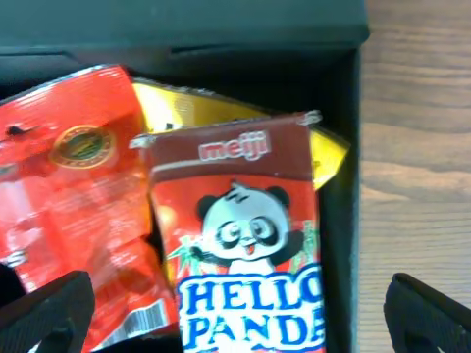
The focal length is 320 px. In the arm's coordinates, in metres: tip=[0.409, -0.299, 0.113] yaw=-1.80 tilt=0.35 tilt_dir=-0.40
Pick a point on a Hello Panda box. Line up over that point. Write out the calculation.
Hello Panda box: at (233, 194)
Going straight down, the gripper lands at: (230, 256)
Gap right in the image ≈ 0.002 m
Gap up in the image ≈ 0.024 m
Image right, in the arm's axes = (cos(yaw), sin(yaw)) = (cos(-1.80), sin(-1.80)) = (-0.227, -0.974)
Image up, in the arm's axes = (-sin(yaw), cos(yaw)) = (0.974, -0.227)
Move = gap right * image right + gap up * image up = 0.002 * (-0.227, -0.974) + 0.024 * (0.974, -0.227) = (0.023, -0.007) m
New position = tip + move = (0.409, -0.299) + (0.023, -0.007) = (0.432, -0.306) m
Distance to move = sqrt(0.023^2 + (-0.007)^2) = 0.024 m
Lined up to begin with (within 0.02 m)? 0.024 >= 0.02, so no
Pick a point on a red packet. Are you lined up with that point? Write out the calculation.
Red packet: at (34, 184)
Going straight down, the gripper lands at: (230, 256)
Gap right in the image ≈ -0.083 m
Gap up in the image ≈ 0.025 m
Image right, in the arm's axes = (cos(yaw), sin(yaw)) = (cos(-1.80), sin(-1.80)) = (-0.227, -0.974)
Image up, in the arm's axes = (-sin(yaw), cos(yaw)) = (0.974, -0.227)
Move = gap right * image right + gap up * image up = -0.083 * (-0.227, -0.974) + 0.025 * (0.974, -0.227) = (0.043, 0.075) m
New position = tip + move = (0.409, -0.299) + (0.043, 0.075) = (0.452, -0.224) m
Distance to move = sqrt(0.043^2 + 0.075^2) = 0.086 m
Lined up (within 0.02 m)? 0.086 >= 0.02, so no
